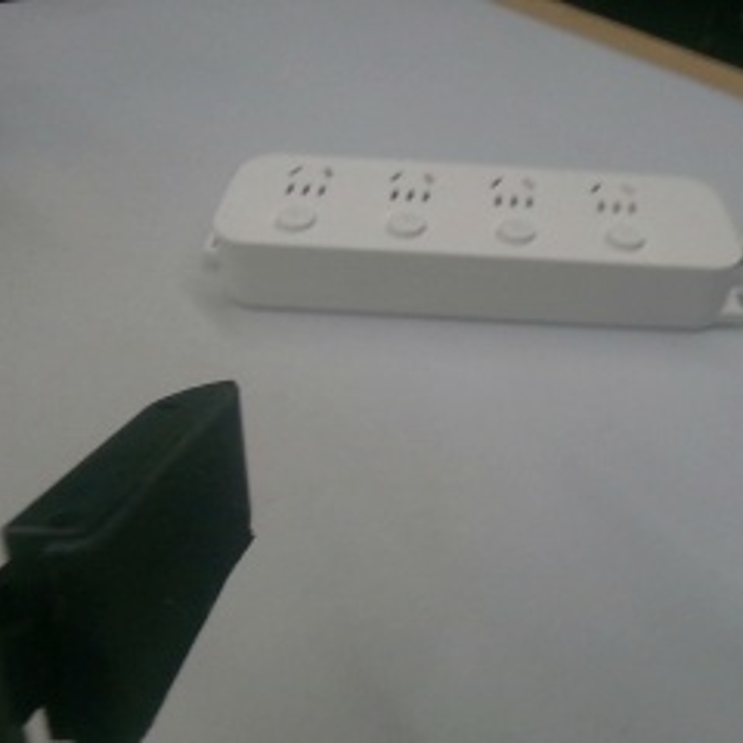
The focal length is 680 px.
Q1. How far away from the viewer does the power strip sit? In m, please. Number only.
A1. 0.249

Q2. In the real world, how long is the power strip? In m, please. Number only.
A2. 0.197

